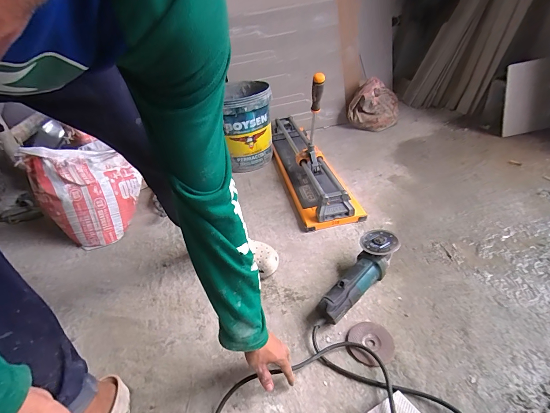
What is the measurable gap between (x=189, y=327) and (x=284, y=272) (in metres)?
0.289

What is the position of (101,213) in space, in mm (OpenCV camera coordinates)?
(-585, 25, 1022)

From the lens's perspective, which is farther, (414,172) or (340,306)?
(414,172)

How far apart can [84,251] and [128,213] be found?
189mm

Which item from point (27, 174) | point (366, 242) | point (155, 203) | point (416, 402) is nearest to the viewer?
point (416, 402)

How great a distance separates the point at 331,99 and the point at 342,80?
10.2cm

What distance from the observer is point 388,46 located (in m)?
1.845

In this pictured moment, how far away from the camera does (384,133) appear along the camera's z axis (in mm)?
1506

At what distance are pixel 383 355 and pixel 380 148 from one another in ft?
3.101

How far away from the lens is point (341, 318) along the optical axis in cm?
73.0

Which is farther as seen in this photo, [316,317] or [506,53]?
[506,53]

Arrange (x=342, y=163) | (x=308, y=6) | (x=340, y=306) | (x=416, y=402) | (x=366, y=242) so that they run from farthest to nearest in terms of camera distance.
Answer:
(x=308, y=6) > (x=342, y=163) > (x=366, y=242) > (x=340, y=306) > (x=416, y=402)

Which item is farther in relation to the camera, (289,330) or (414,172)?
(414,172)

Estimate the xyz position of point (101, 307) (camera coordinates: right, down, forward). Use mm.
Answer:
(-476, 278, 826)

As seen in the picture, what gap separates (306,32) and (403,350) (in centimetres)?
142.9

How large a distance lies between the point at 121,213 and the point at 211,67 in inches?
37.45

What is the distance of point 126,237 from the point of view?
1.083 m

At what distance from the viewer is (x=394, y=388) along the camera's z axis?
0.596 m

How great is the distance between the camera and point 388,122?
5.024 ft

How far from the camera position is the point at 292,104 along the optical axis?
1587 millimetres

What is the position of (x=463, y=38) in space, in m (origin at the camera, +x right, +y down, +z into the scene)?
(0.876, -0.778, 1.452)

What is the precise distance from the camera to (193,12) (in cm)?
23.3

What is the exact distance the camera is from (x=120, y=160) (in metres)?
1.107
